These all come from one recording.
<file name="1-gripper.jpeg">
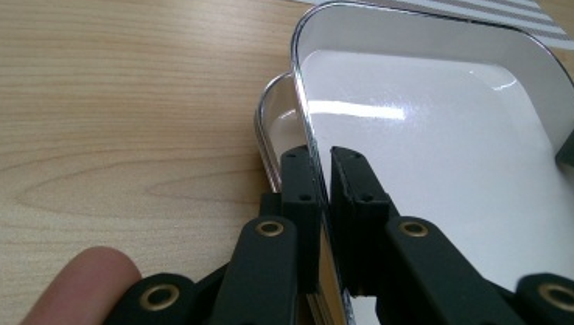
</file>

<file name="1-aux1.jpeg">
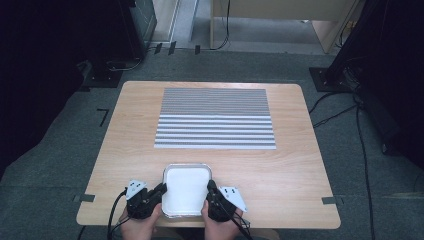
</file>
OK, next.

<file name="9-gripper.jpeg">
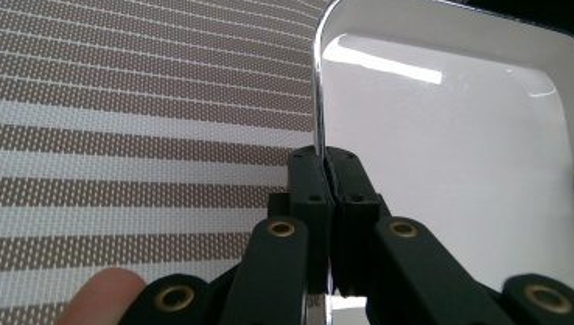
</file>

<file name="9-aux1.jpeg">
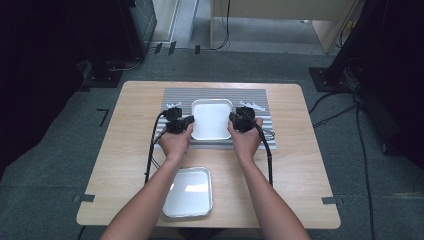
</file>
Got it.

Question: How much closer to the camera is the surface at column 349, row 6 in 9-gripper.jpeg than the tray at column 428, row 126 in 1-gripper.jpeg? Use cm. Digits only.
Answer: 2.3

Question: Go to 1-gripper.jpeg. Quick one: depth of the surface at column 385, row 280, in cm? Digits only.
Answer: 7.1

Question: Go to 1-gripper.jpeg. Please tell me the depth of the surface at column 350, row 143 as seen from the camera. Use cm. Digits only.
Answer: 14.5

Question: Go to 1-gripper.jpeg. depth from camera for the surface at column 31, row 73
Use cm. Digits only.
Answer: 13.3

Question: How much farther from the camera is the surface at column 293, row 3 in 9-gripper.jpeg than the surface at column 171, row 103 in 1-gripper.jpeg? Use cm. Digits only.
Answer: 9.7

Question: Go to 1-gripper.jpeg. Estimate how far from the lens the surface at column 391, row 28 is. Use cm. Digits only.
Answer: 16.7

